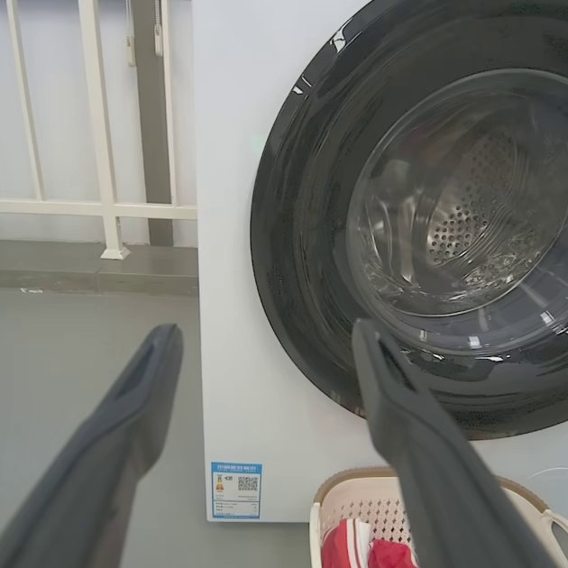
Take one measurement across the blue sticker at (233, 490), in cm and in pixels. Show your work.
Real size ~ 6.2 cm
Endpoints: (211, 490), (259, 492)
Apparent size = sqrt((259 - 211)**2 + (492 - 490)**2) = 48 px
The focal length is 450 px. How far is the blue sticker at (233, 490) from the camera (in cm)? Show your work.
Depth = focal length * real size / apparent size = 450 * 6.2 / 48 = 58.1 cm
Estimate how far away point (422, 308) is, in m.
0.509
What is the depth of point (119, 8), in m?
1.037
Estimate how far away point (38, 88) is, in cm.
111.4
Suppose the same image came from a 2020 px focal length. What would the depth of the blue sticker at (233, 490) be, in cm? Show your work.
Depth = focal length * real size / apparent size = 2020 * 6.2 / 48 = 260.9 cm
